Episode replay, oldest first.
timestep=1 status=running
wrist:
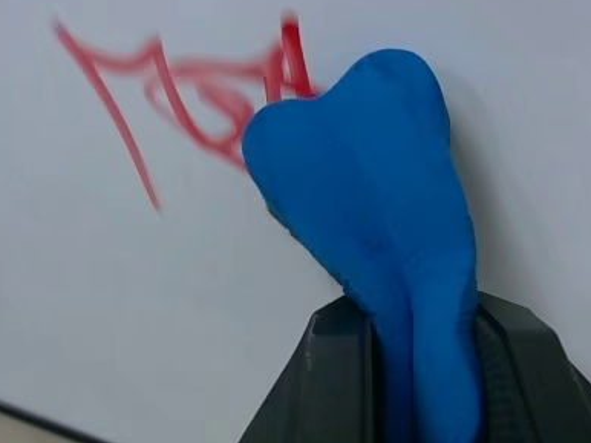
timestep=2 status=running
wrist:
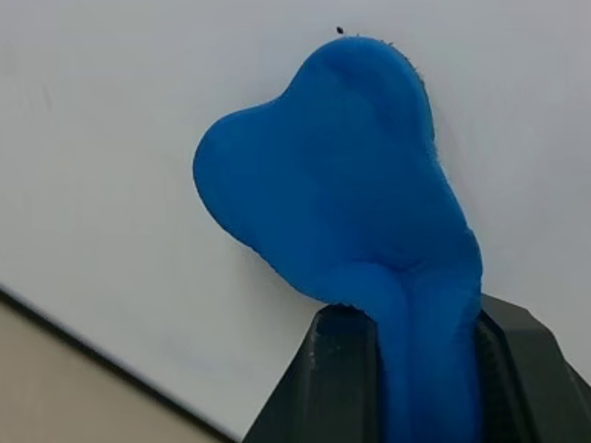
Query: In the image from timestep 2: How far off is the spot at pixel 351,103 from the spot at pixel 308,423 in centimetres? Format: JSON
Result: {"answer_cm": 4.6}
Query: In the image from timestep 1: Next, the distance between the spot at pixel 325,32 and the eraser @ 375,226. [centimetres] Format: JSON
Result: {"answer_cm": 3.8}
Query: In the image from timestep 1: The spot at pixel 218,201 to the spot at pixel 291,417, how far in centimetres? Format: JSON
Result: {"answer_cm": 6.8}
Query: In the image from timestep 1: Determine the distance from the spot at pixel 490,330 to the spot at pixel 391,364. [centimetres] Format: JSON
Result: {"answer_cm": 1.4}
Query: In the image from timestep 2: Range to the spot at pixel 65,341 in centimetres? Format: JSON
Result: {"answer_cm": 12.0}
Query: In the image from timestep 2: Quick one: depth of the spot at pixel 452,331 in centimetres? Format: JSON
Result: {"answer_cm": 7.9}
